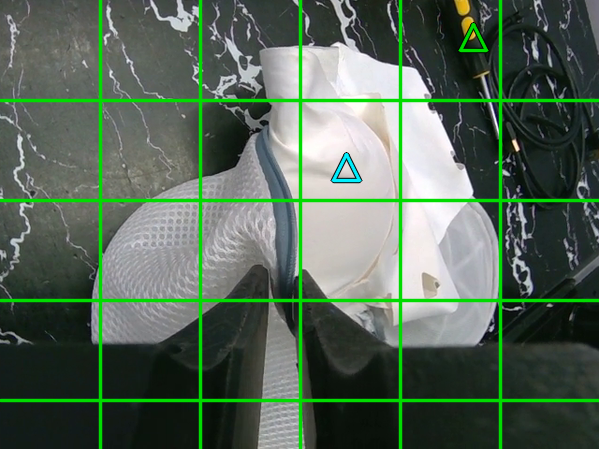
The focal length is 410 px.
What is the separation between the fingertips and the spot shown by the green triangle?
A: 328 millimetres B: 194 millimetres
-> A
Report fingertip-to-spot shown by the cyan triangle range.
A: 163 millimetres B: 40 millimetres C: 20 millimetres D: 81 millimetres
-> D
